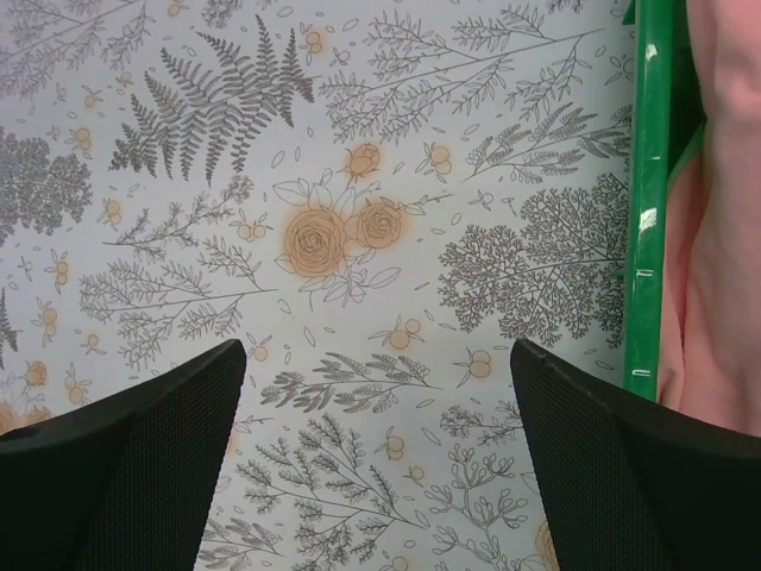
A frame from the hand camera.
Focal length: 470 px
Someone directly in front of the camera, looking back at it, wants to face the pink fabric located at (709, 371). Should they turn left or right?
left
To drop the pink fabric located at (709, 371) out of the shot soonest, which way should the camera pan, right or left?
left
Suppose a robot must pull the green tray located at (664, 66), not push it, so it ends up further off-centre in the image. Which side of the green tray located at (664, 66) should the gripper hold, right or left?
right
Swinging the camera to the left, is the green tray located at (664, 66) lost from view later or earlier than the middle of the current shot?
earlier
